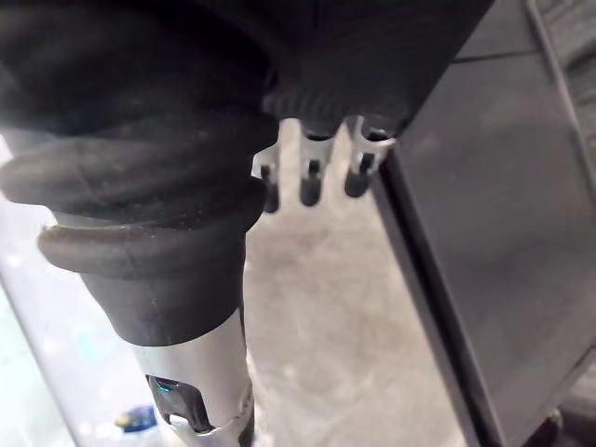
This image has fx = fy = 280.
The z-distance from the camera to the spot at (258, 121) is 0.056 metres.
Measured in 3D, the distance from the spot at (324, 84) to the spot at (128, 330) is 0.072 metres.
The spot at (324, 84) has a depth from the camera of 0.067 metres.
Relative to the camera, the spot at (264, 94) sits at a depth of 0.059 metres.
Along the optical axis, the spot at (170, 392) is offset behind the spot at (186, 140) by 0.022 metres.
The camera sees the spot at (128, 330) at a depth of 0.063 metres.
